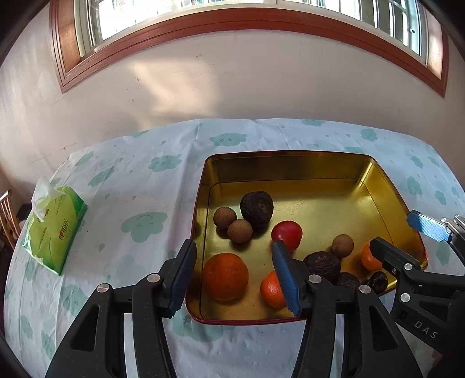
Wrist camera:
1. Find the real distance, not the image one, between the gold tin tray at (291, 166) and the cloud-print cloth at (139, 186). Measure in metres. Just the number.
0.226
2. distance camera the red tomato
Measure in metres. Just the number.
0.161
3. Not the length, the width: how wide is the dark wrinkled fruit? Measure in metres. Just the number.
0.038
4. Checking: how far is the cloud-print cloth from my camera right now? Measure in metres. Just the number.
0.255
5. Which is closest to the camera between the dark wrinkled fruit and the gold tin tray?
dark wrinkled fruit
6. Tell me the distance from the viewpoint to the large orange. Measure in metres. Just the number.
0.128
